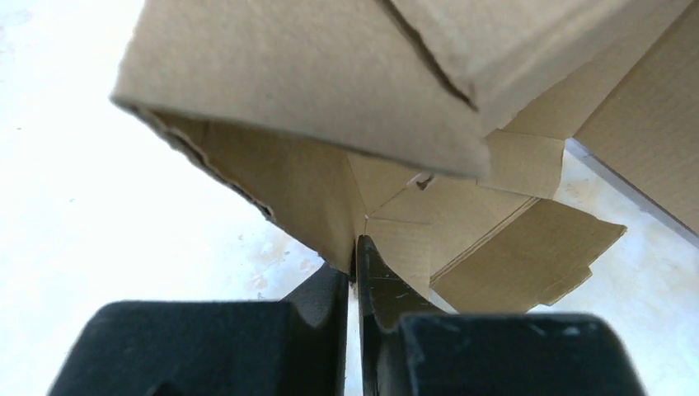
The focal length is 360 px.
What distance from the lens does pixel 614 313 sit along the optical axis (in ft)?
0.585

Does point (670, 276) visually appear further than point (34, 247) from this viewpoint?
No

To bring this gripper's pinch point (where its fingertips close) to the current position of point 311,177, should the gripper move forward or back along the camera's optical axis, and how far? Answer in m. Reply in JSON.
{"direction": "back", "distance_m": 0.058}

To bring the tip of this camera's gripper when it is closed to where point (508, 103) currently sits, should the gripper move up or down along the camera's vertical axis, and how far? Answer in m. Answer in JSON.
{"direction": "up", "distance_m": 0.035}

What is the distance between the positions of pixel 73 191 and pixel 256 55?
269 mm

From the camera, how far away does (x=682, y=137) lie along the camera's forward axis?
5.93 inches

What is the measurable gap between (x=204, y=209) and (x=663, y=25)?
0.240 meters

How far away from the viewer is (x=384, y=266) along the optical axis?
0.367ft

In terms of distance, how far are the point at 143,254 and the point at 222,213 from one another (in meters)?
0.054

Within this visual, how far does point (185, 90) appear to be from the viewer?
0.046 m

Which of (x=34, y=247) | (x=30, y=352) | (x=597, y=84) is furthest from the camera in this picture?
(x=34, y=247)

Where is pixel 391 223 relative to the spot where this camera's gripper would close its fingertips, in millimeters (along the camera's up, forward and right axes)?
(5, 48, 20)

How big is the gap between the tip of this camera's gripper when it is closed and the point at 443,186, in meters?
0.076

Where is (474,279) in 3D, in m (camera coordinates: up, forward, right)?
(-0.043, 0.188, 0.063)

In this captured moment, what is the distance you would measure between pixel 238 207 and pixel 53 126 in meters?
0.175

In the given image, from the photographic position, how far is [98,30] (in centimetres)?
30.9

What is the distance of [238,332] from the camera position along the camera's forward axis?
0.033 metres

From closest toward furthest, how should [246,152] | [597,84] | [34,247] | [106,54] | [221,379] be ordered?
[221,379], [246,152], [597,84], [34,247], [106,54]

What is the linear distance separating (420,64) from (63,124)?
322mm

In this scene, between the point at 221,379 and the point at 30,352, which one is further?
the point at 30,352

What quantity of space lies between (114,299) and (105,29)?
243mm

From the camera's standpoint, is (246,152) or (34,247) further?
(34,247)

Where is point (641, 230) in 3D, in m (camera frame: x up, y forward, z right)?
(-0.018, 0.192, 0.157)

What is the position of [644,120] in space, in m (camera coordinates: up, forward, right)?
(0.034, 0.156, 0.128)

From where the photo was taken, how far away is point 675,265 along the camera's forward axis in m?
0.184

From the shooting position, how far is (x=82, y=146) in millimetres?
260

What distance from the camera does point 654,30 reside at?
124 mm
